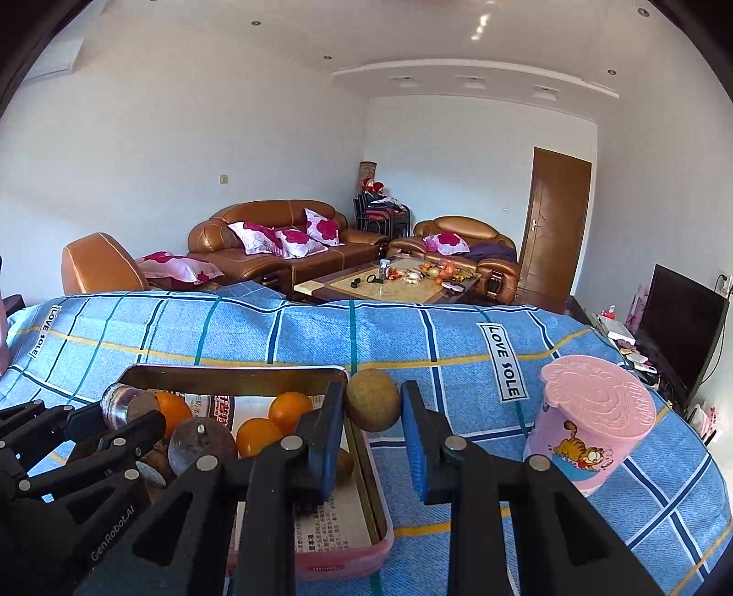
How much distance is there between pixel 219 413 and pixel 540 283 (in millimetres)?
4287

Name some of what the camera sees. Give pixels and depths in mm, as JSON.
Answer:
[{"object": "pink lidded cup", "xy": [591, 421], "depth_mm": 125}, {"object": "round tan fruit", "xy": [372, 404], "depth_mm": 108}, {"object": "blue checked cloth", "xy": [457, 367], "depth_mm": 262}]

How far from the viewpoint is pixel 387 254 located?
3.23 metres

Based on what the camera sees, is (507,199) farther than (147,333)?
Yes

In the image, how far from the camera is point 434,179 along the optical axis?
12.191 ft

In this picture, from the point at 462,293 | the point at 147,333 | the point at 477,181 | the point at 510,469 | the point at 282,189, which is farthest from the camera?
the point at 477,181

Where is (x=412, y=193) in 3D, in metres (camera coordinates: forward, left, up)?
(3.919, -0.631, 1.827)

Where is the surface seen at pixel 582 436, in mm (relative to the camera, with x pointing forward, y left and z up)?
(126, -133, -76)

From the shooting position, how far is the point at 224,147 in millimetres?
2051

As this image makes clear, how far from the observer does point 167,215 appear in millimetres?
1813

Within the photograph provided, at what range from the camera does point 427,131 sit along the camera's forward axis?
3.52 metres

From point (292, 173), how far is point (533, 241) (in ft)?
10.96

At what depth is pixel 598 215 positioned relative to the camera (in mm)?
2653

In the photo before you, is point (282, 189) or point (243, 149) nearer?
point (243, 149)

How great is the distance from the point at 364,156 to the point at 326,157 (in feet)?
3.24

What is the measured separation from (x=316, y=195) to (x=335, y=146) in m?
0.82

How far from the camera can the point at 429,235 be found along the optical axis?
11.251 feet

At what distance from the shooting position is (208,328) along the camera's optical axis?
0.847ft
